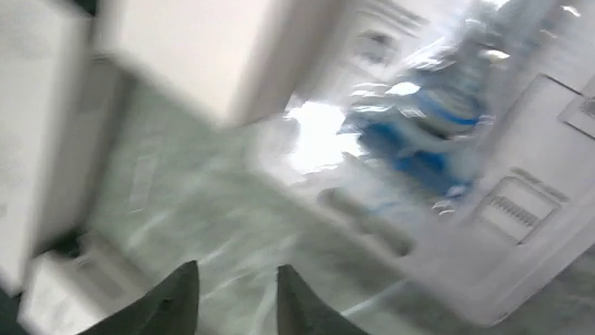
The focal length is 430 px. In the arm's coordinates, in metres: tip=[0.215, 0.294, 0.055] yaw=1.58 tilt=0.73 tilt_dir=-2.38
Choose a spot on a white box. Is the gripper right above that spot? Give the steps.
White box: pixel (226, 32)
Spot straight below the gripper: (283, 238)
Error right in the image: about 0.001 m
Error up in the image: about 0.076 m
Image right, in the arm's axes = (cos(yaw), sin(yaw)) = (cos(1.58), sin(1.58)) = (-0.009, 1.000)
Image up, in the arm's axes = (-sin(yaw), cos(yaw)) = (-1.000, -0.009)
Move = error right * image right + error up * image up = 0.001 * (-0.009, 1.000) + 0.076 * (-1.000, -0.009) = (-0.076, 0.000) m
New position = tip + move = (0.215, 0.294) + (-0.076, 0.000) = (0.139, 0.294) m
Distance to move = sqrt((-0.076)^2 + 0.000^2) = 0.076 m
Lined up (within 0.02 m)? 0.076 >= 0.02, so no
